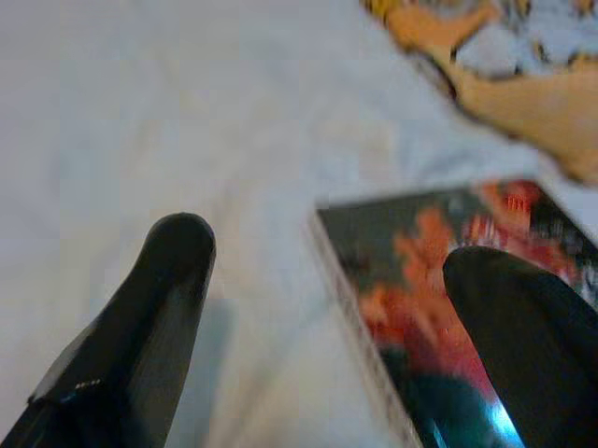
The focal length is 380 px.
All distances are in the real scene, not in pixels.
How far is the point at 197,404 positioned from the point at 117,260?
2.42 inches

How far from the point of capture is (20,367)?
112 mm

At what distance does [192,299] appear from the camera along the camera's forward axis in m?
0.084

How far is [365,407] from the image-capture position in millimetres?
117

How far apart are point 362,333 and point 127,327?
8.6cm

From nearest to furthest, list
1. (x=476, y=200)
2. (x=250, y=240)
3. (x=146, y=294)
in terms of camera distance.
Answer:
(x=146, y=294) → (x=250, y=240) → (x=476, y=200)

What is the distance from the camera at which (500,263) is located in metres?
0.086

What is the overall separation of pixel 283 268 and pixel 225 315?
0.028 meters

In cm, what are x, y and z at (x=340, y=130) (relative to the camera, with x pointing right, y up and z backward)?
(2.1, 5.3, -21.0)

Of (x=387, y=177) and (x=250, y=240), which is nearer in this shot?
(x=250, y=240)

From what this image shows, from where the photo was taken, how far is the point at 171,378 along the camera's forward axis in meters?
0.076

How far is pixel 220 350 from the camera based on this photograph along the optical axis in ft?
0.394

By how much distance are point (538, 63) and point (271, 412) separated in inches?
11.82

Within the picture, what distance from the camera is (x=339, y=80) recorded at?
0.250m

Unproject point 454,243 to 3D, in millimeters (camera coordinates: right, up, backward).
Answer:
(66, -8, -166)

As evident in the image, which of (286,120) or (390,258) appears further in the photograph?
(286,120)

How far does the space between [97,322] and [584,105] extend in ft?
0.987

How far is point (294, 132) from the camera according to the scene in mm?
202

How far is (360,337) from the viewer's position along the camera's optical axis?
0.129 meters

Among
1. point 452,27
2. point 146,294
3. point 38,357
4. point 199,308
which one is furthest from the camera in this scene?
point 452,27

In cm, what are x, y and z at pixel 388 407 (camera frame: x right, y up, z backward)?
(2.6, -5.6, -11.8)

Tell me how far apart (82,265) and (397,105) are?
0.195 m

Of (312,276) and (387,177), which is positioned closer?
(312,276)
